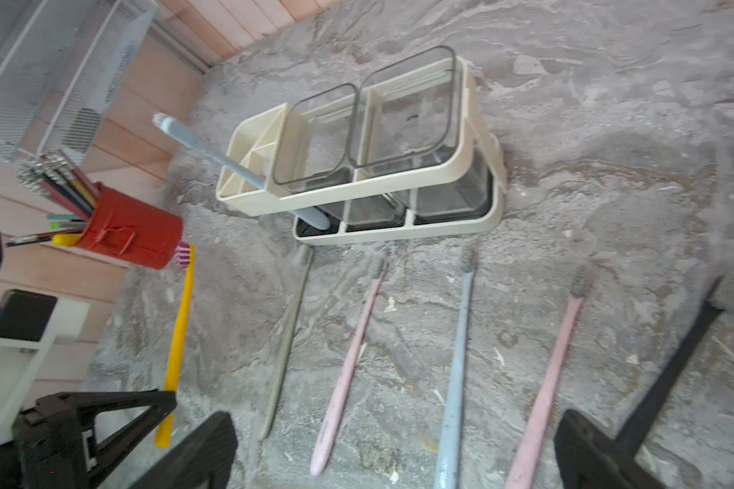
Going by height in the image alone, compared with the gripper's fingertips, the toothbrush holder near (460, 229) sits higher.
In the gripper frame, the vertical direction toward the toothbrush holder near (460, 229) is down.
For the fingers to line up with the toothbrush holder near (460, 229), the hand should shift 2.1 inches to the right.
